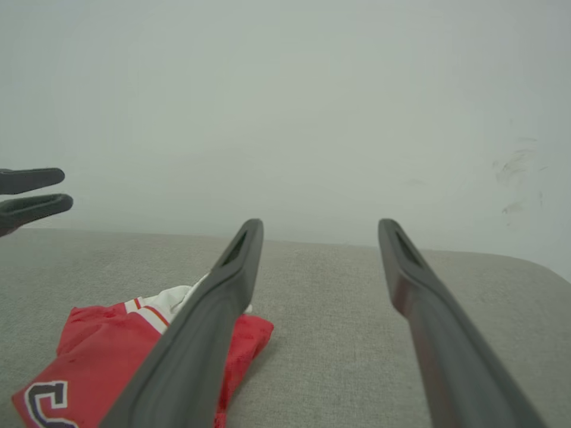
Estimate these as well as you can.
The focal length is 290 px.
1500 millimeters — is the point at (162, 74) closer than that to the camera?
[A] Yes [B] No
A
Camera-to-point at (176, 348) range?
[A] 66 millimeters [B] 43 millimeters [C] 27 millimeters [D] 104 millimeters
A
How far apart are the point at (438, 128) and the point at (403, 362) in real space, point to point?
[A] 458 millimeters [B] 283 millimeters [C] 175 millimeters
A
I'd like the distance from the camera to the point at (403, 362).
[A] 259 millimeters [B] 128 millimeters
A
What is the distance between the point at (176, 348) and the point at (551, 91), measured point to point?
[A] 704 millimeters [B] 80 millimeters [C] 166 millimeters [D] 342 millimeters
A
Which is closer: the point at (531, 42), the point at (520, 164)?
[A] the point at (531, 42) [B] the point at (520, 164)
A
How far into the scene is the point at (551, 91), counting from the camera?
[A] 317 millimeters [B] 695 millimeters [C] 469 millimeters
C
